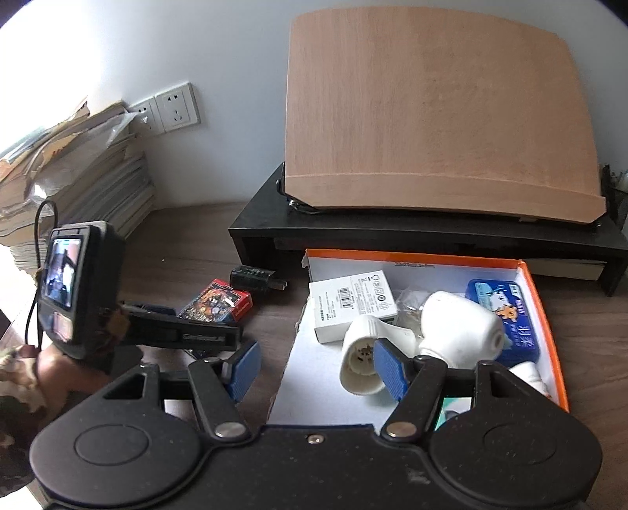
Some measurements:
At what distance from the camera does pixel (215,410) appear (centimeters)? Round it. 6 centimeters or so.
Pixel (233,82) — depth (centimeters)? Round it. About 39 centimeters.
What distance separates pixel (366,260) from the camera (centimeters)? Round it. Close to 29 centimeters.
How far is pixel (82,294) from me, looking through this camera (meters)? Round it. I'd say 0.12 meters.
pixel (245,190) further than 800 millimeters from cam No.
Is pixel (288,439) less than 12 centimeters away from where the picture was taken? Yes.
